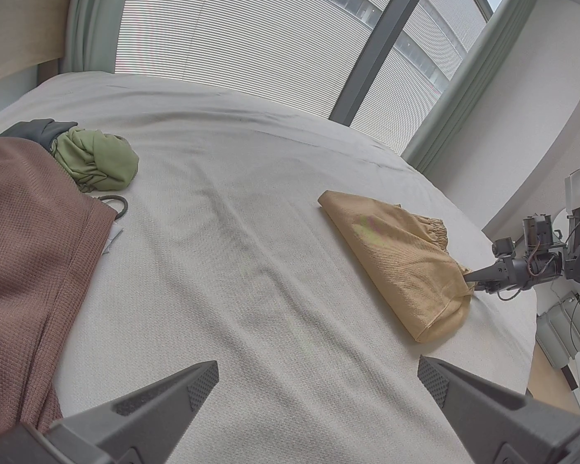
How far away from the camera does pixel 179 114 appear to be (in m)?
0.443

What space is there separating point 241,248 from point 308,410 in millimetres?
165

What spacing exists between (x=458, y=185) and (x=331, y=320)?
6.974ft

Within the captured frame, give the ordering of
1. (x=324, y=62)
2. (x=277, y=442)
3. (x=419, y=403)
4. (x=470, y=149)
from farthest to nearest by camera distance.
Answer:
(x=470, y=149) > (x=324, y=62) > (x=419, y=403) > (x=277, y=442)

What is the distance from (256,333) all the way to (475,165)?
7.285 ft

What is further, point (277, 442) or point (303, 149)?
point (303, 149)

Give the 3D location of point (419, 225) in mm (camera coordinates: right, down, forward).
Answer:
(227, -16, 339)

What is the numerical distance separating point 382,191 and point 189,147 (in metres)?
0.459

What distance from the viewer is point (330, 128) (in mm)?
999

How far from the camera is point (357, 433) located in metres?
0.116

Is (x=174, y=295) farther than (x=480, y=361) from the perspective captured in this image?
No

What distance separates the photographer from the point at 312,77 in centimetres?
118.3

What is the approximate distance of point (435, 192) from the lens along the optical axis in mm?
942

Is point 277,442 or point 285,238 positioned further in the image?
point 285,238

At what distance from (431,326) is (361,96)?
1.500m

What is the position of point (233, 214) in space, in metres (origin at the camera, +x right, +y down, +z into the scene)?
(-0.070, -0.022, 0.264)

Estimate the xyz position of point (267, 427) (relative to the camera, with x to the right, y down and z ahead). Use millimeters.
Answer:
(-19, 128, 108)

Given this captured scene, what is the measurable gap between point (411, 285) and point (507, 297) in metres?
0.491

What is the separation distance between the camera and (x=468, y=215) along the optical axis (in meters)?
1.562

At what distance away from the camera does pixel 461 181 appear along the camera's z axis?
1.586m

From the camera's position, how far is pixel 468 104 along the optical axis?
1327mm

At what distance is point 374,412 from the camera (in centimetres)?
13.1

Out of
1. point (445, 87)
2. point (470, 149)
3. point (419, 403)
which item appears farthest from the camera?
point (470, 149)
